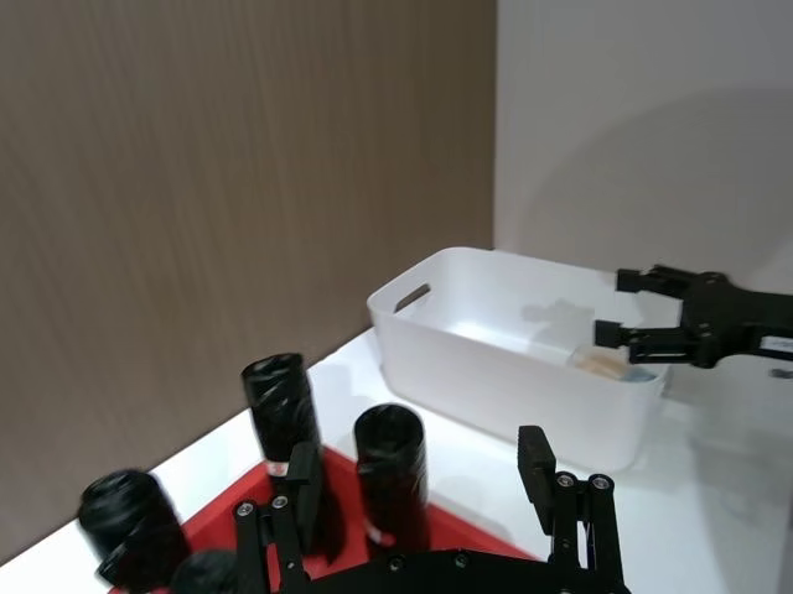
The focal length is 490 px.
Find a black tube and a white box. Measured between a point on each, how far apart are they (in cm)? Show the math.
Black tube: pixel (389, 432), depth ~ 28.4 cm
White box: pixel (480, 328), depth ~ 66.9 cm
Gap in the image plane ~ 12.0 cm
Depth gap = 66.9 - 28.4 = 38.5 cm
Straight-line distance = sqrt(gap in the image plane**2 + depth gap**2) = sqrt(12.0**2 + 38.5**2) = 40.3 cm
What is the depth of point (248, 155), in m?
0.491
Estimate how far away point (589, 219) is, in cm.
78.6
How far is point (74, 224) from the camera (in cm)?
38.8
